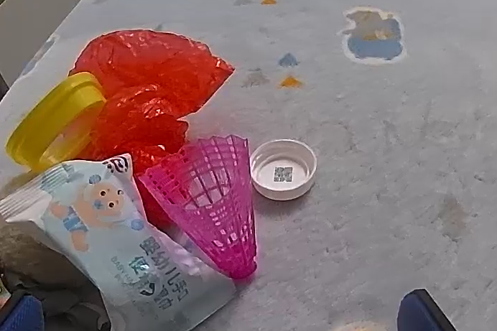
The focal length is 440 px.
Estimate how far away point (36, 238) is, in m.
0.201
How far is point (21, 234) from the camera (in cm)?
21.7
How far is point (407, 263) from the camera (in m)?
0.217
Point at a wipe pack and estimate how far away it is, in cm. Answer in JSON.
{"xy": [84, 210], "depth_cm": 19.8}
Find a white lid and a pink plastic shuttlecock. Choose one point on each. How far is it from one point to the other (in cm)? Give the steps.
White lid: at (284, 168), depth ≈ 27.3 cm
Pink plastic shuttlecock: at (200, 184), depth ≈ 21.7 cm
Gap across the image ≈ 5.0 cm
Depth gap = 27.3 − 21.7 = 5.6 cm
Straight-line distance = √(gap across the image² + depth gap²) = √(5.0² + 5.6²) = 7.5 cm
